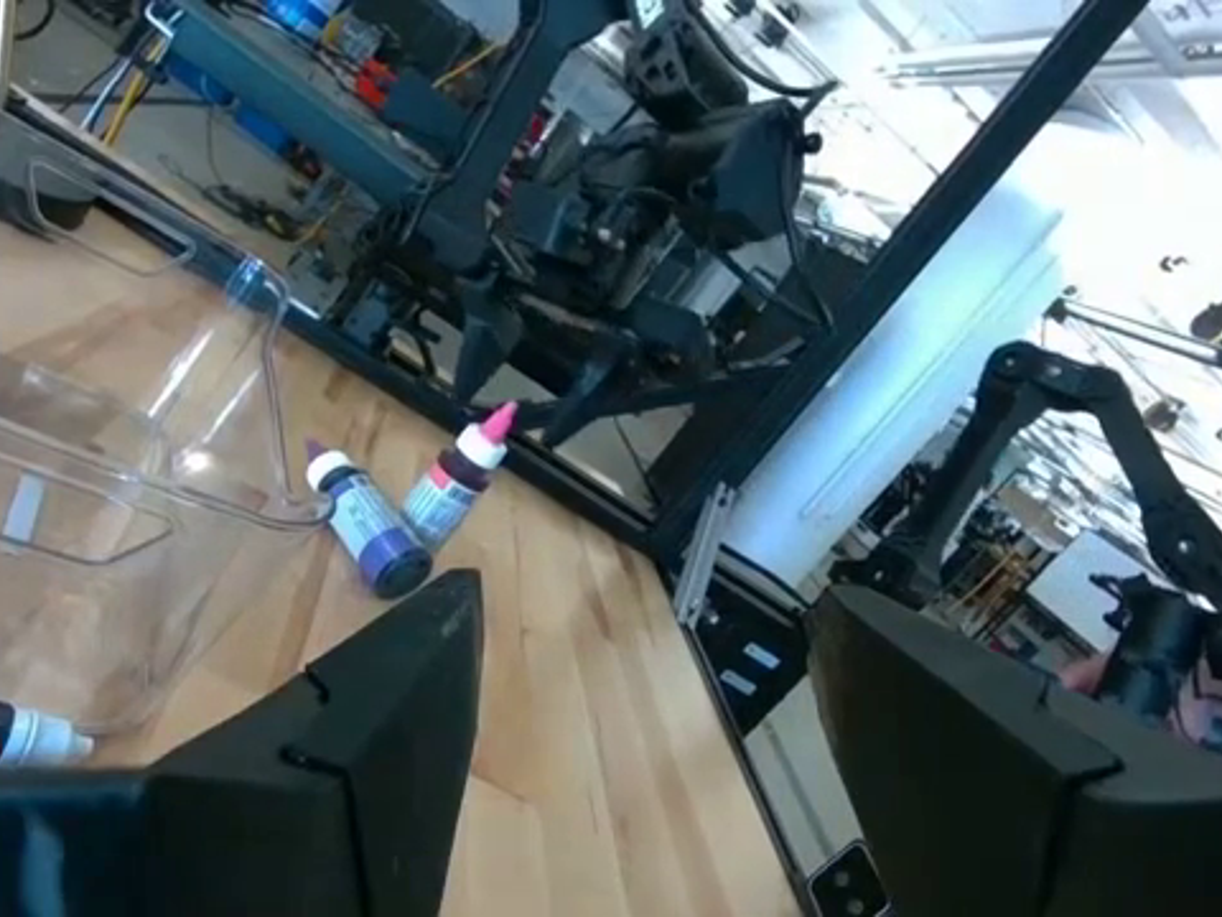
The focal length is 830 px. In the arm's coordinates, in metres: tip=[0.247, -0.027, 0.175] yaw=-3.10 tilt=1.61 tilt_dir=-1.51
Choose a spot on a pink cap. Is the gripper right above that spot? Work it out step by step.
Pink cap: pixel (497, 429)
Spot straight below the gripper: below the picture
Gap right in the picture ≈ -0.004 m
Gap up in the picture ≈ 0.358 m
Picture right, in the arm's axes = (cos(yaw), sin(yaw)) = (cos(-3.10), sin(-3.10)) = (-0.999, -0.042)
Picture up, in the arm's axes = (-sin(yaw), cos(yaw)) = (0.042, -0.999)
Move = gap right × picture right + gap up × picture up = -0.004 × (-0.999, -0.042) + 0.358 × (0.042, -0.999) = (0.019, -0.357) m
New position = tip + move = (0.247, -0.027) + (0.019, -0.357) = (0.266, -0.384) m
Length of the move = √(0.019² + (-0.357)²) = 0.358 m
Lined up (within 0.02 m)? 0.358 ≥ 0.02, so no
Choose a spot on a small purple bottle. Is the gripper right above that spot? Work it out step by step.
Small purple bottle: pixel (439, 500)
Spot straight below the gripper: below the picture
Gap right in the picture ≈ -0.006 m
Gap up in the picture ≈ 0.350 m
Picture right, in the arm's axes = (cos(yaw), sin(yaw)) = (cos(-3.10), sin(-3.10)) = (-0.999, -0.042)
Picture up, in the arm's axes = (-sin(yaw), cos(yaw)) = (0.042, -0.999)
Move = gap right × picture right + gap up × picture up = -0.006 × (-0.999, -0.042) + 0.350 × (0.042, -0.999) = (0.021, -0.349) m
New position = tip + move = (0.247, -0.027) + (0.021, -0.349) = (0.268, -0.376) m
Length of the move = √(0.021² + (-0.349)²) = 0.350 m
Lined up (within 0.02 m)? 0.350 ≥ 0.02, so no
